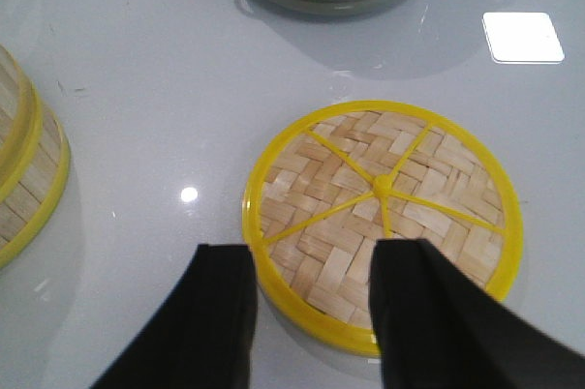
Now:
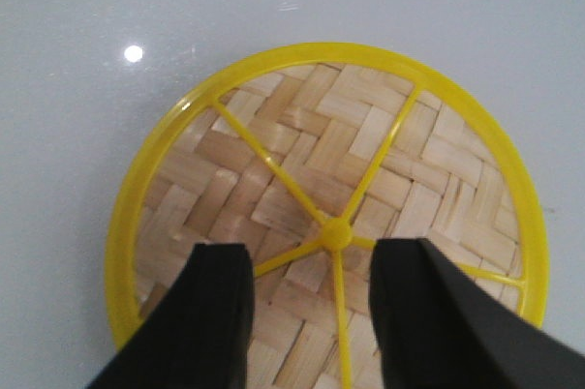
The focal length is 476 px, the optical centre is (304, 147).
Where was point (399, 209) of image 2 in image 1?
[420, 181]
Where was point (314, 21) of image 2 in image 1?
[363, 95]
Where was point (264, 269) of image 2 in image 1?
[339, 209]
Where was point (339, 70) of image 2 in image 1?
[380, 114]
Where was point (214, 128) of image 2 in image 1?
[306, 141]
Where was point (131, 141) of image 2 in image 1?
[252, 156]
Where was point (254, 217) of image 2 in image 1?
[332, 182]
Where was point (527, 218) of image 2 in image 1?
[505, 196]
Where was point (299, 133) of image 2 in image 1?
[357, 142]
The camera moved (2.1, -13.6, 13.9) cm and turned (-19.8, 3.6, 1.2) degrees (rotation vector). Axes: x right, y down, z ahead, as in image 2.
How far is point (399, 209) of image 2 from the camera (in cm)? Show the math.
Same point in image 1: (420, 181)
Lens distortion: small
Without the rotation = (420, 181) rotated by (19.8, -3.6, -1.2) degrees = (391, 11)
Disparity in y = 11 - 209 = -198 px
Pixels from centre = 11 - 147 = -136 px
Depth = (focal length * move down - pixels from centre * move ahead) / disparity = (476 * (-13.6) - (-136) * 13.9) / (-198) = (-6473.6 - (-1890.4)) / (-198) = -4583.2 / (-198) = 23.1 cm
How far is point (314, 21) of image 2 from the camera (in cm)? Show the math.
Same point in image 1: (363, 95)
Lens distortion: small
Without the rotation = (363, 95) rotated by (19.8, -3.6, -1.2) degrees = (334, -86)
Disparity in y = -86 - 21 = -107 px
Pixels from centre = -86 - 147 = -233 px
Depth = (focal length * move down - pixels from centre * move ahead) / disparity = (476 * (-13.6) - (-233) * 13.9) / (-107) = (-6473.6 - (-3238.7)) / (-107) = -3234.9 / (-107) = 30.2 cm
